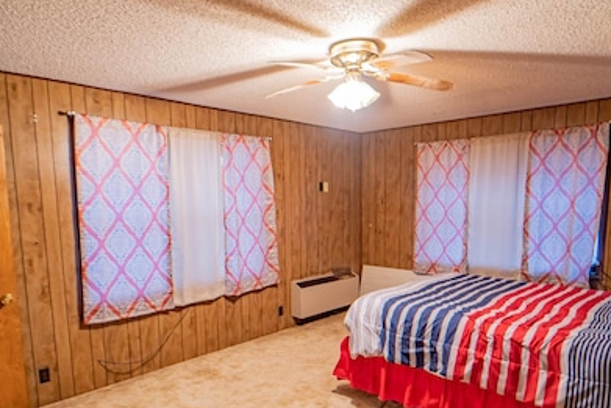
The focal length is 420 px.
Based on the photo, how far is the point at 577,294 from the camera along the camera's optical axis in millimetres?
3290

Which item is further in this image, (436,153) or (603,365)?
(436,153)

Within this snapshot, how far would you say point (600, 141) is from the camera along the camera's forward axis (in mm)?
3836

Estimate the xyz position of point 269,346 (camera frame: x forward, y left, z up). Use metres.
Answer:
(4.09, 0.37, -1.43)

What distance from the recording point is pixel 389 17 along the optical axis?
2.12 m

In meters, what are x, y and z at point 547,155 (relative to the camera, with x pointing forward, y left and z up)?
(4.11, -2.27, 0.43)

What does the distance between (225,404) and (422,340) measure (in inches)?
57.6

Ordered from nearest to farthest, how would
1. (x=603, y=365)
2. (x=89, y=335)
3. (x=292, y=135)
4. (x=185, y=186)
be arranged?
(x=603, y=365), (x=89, y=335), (x=185, y=186), (x=292, y=135)

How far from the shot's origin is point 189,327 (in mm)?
3783

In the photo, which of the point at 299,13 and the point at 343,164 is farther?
the point at 343,164

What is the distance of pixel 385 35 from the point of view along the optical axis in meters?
2.33

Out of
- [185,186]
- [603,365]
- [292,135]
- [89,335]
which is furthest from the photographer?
[292,135]

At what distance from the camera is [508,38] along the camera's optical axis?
240cm

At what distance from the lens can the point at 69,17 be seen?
2035 mm

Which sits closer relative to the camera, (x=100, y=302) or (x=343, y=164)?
(x=100, y=302)

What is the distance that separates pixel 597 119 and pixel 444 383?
285 centimetres

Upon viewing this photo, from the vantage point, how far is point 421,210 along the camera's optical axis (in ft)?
16.4

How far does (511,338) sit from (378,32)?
181 centimetres

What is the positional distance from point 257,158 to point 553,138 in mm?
2817

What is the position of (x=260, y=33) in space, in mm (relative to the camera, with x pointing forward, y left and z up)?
(2281, 242, 873)

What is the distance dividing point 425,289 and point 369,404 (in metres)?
0.98

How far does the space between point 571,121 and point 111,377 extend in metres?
4.62

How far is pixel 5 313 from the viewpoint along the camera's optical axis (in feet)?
8.42
